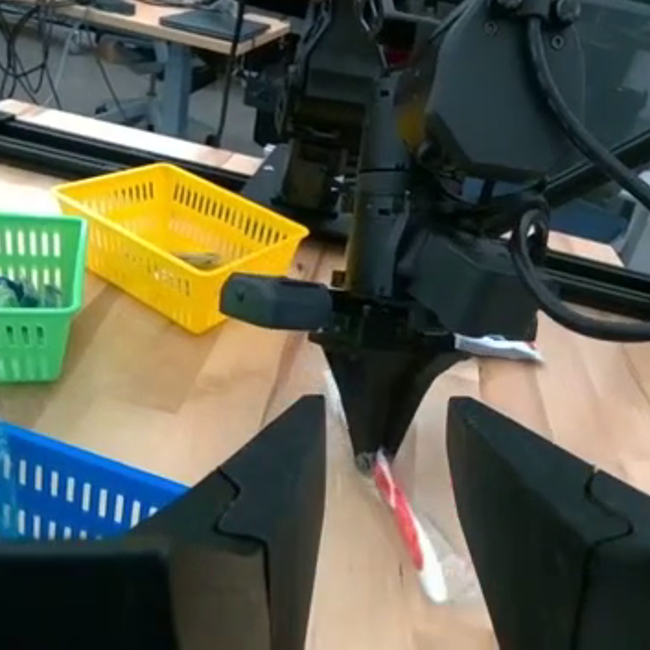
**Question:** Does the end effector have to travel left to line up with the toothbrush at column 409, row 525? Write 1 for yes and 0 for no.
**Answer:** 0

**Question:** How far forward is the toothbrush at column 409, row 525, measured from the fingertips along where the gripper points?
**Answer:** 15cm

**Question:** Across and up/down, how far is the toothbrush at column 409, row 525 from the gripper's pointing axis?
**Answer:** 3cm to the right, 14cm down

